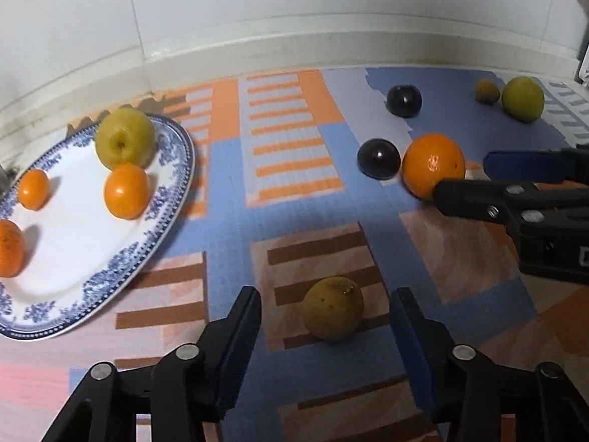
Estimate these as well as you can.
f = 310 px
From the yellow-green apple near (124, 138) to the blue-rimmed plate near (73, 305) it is 11.8 centimetres.
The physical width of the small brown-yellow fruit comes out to 2.6 centimetres.
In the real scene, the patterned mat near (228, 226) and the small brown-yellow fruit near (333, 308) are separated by 8.7 centimetres, point to point.
